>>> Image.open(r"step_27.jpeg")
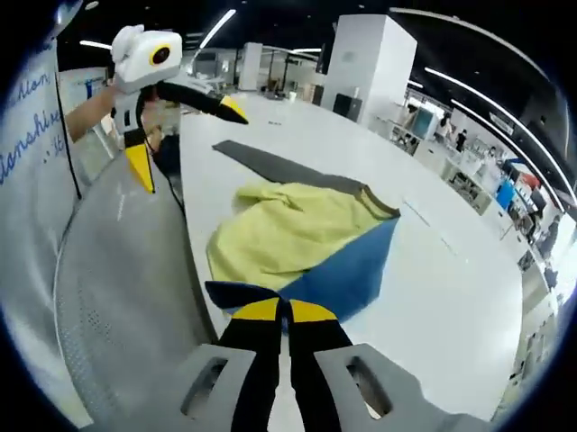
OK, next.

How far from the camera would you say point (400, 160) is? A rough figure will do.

31 inches

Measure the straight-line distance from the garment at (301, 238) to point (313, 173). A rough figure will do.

10 inches

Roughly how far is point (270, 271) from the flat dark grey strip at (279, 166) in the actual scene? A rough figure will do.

13 inches

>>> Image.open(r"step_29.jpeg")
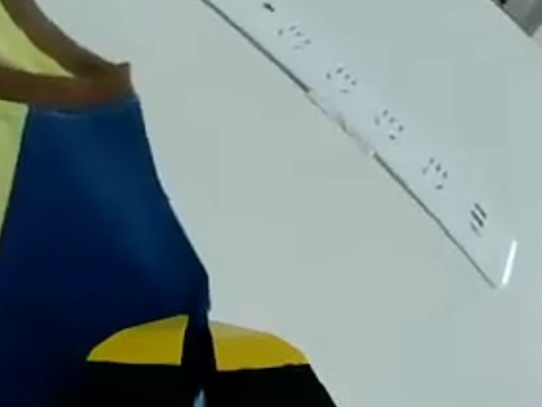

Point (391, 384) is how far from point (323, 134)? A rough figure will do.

5 inches

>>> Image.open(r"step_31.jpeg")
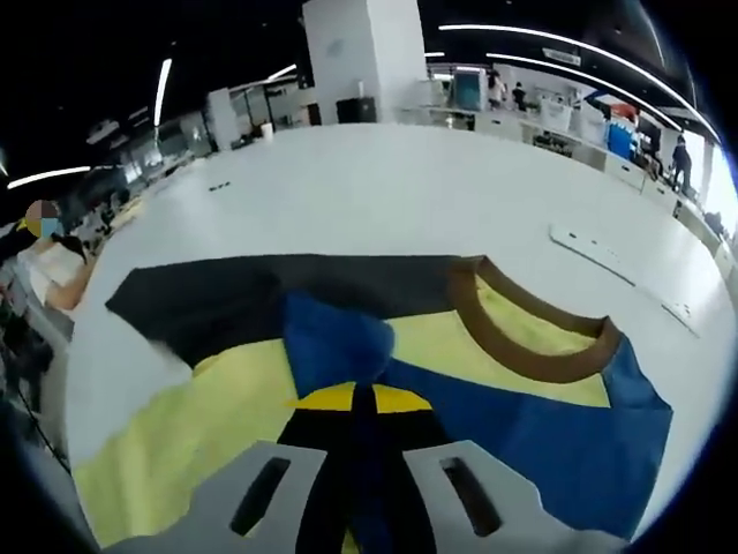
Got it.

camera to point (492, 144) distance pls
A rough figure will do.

20 inches

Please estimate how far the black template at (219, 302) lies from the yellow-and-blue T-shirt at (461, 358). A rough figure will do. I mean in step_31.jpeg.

8 inches

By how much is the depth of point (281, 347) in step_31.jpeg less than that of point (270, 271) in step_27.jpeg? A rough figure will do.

5 inches

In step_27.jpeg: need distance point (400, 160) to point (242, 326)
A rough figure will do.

39 inches

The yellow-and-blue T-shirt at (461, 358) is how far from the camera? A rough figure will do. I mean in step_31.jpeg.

5 inches

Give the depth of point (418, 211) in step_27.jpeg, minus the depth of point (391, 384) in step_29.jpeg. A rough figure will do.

13 inches

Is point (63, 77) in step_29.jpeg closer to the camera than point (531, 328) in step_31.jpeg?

no

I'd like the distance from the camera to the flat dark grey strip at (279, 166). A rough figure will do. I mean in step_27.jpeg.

20 inches

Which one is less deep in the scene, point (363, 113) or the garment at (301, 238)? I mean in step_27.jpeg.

the garment at (301, 238)

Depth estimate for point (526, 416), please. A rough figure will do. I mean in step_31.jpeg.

4 inches

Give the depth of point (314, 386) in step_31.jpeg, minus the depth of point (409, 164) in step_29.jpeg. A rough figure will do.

-5 inches

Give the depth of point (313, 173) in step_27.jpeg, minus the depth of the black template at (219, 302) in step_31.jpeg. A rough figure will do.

13 inches

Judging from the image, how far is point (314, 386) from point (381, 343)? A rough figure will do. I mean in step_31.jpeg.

2 inches

